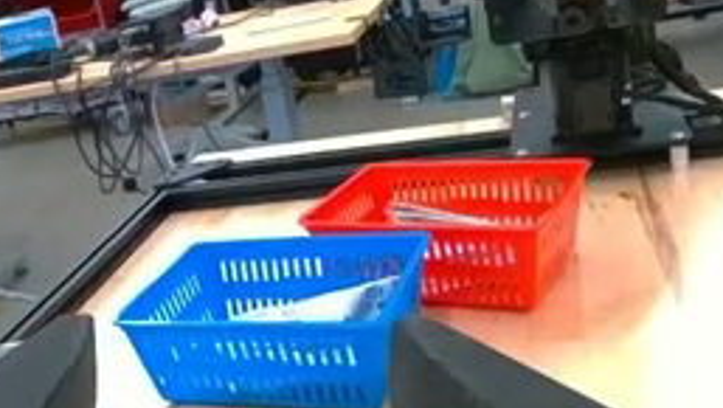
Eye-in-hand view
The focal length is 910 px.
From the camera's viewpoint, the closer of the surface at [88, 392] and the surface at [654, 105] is the surface at [88, 392].
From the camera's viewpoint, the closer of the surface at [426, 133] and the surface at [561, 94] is the surface at [561, 94].
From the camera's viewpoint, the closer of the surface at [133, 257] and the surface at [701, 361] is the surface at [701, 361].
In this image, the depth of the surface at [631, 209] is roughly 666 millimetres.
